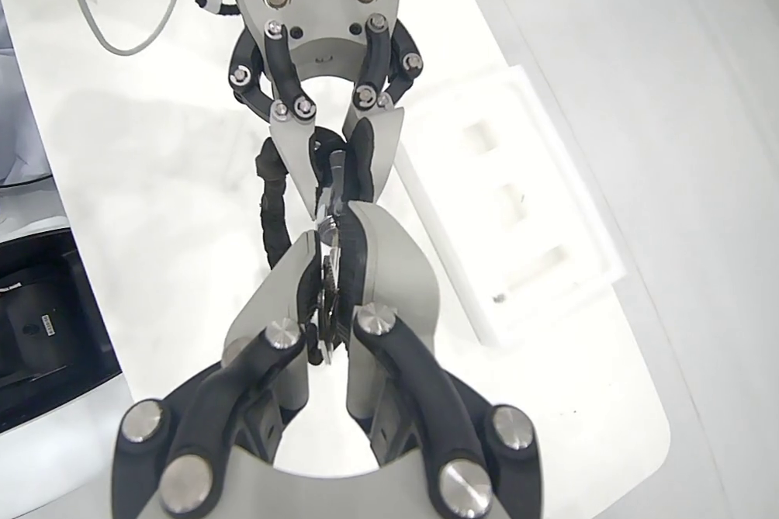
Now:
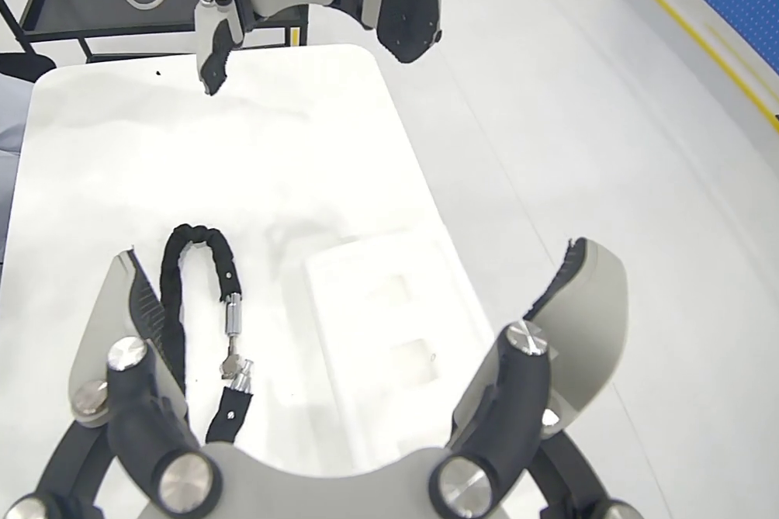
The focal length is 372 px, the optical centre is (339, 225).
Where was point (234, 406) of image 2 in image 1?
[350, 273]
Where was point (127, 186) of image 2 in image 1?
[159, 66]
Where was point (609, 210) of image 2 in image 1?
[608, 38]
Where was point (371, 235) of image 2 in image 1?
[438, 86]
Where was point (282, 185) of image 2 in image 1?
hidden
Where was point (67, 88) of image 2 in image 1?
out of view
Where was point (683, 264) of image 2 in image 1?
[673, 88]
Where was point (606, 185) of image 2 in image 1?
[605, 10]
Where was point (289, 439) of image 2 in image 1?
hidden
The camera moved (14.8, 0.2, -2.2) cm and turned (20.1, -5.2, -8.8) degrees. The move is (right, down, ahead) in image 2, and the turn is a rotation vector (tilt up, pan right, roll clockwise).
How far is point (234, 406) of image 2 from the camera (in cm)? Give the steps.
Match in image 1: (350, 273)
Lens distortion: small
Without the rotation = (350, 273) rotated by (-20.1, 5.2, 8.8) degrees = (368, 423)
Shift in x = 368 − 234 = 134 px
Pixels from centre = 368 − 339 = 29 px
Depth = (focal length × move right − pixels from centre × move ahead) / shift = (372 × 14.8 − 29 × (-2.2)) / 134 = (5505.6 − (-63.8)) / 134 = 5569.4 / 134 = 41.6 cm
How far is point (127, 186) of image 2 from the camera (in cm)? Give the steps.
Match in image 1: (159, 66)
Lens distortion: small
Without the rotation = (159, 66) rotated by (-20.1, 5.2, 8.8) degrees = (226, 188)
Shift in x = 226 − 127 = 99 px
Pixels from centre = 226 − 339 = -113 px
Depth = (focal length × move right − pixels from centre × move ahead) / shift = (372 × 14.8 − (-113) × (-2.2)) / 99 = (5505.6 − 248.6) / 99 = 5257 / 99 = 53.1 cm
